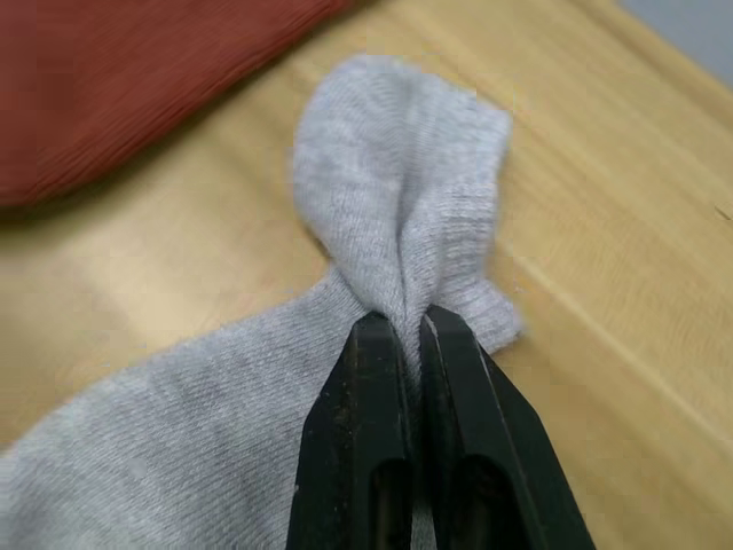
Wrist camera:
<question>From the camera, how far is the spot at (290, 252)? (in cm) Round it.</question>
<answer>12 centimeters</answer>
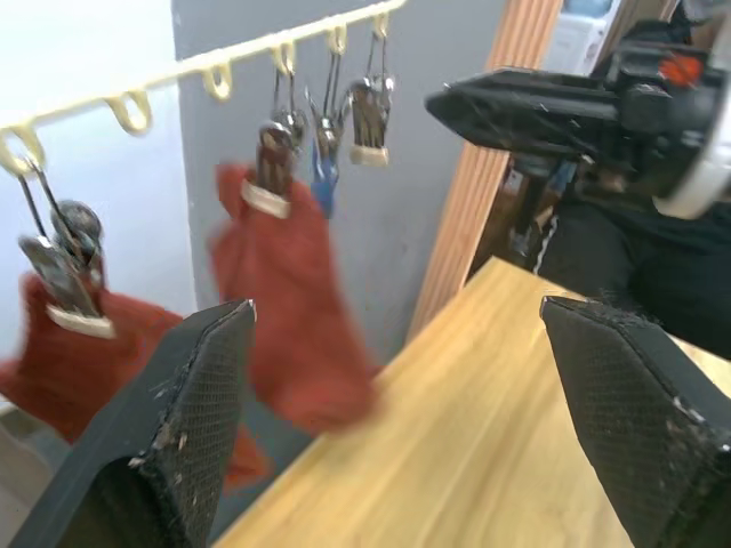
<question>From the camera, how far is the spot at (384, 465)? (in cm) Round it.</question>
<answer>32 centimeters</answer>
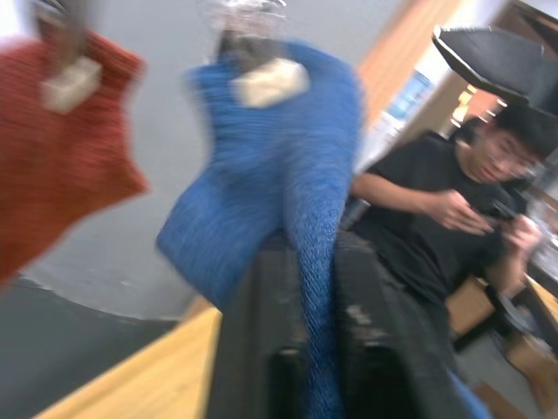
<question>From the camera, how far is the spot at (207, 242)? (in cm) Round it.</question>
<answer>10 centimeters</answer>
